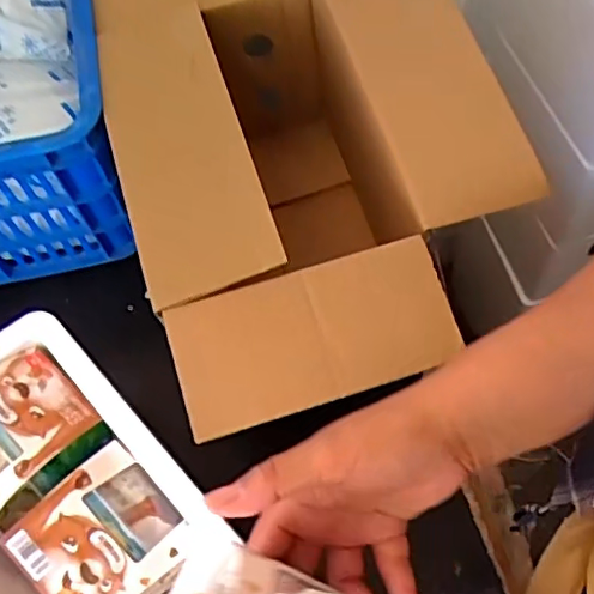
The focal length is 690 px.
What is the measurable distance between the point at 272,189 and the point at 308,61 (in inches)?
5.44

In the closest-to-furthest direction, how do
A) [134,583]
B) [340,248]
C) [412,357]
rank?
[134,583]
[412,357]
[340,248]

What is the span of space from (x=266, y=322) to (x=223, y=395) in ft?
0.195

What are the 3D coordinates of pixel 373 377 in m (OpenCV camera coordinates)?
(0.052, 0.056, 0.463)

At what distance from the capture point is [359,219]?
73.5 cm

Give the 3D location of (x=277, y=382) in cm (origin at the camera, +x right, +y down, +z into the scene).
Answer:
(-1.2, 5.9, 46.9)

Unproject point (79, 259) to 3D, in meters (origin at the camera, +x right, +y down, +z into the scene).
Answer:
(-0.218, -0.035, 0.728)

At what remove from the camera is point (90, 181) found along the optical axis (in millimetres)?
637

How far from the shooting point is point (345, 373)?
0.467 m

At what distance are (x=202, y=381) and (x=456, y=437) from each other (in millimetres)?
200

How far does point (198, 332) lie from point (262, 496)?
19.7 cm

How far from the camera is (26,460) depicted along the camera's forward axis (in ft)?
1.472

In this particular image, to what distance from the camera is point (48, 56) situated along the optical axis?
728mm

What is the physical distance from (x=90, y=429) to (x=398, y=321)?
22.0 centimetres

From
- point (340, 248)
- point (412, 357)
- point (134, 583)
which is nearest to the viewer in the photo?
point (134, 583)

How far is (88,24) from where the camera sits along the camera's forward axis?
0.636m

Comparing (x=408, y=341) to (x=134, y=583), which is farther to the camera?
(x=408, y=341)

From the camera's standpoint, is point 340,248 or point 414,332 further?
point 340,248

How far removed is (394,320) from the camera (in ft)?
1.571

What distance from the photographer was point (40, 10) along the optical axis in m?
0.739

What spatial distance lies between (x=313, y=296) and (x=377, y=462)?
0.193 metres

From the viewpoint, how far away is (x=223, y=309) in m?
0.493
